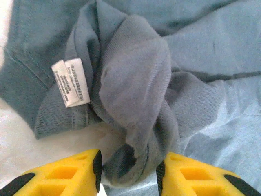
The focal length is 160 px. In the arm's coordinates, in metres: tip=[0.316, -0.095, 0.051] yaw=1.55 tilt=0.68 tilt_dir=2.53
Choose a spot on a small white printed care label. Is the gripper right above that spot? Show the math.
Small white printed care label: at (71, 81)
Where the gripper would land: (129, 158)
Gap right in the image ≈ -0.032 m
Gap up in the image ≈ 0.044 m
Image right, in the arm's axes = (cos(yaw), sin(yaw)) = (cos(1.55), sin(1.55)) = (0.021, 1.000)
Image up, in the arm's axes = (-sin(yaw), cos(yaw)) = (-1.000, 0.021)
Move = gap right * image right + gap up * image up = -0.032 * (0.021, 1.000) + 0.044 * (-1.000, 0.021) = (-0.045, -0.031) m
Goal = tip + move = (0.316, -0.095) + (-0.045, -0.031) = (0.271, -0.126) m
Length of the move = sqrt((-0.045)^2 + (-0.031)^2) = 0.055 m
Lined up (within 0.02 m)? 0.055 >= 0.02, so no
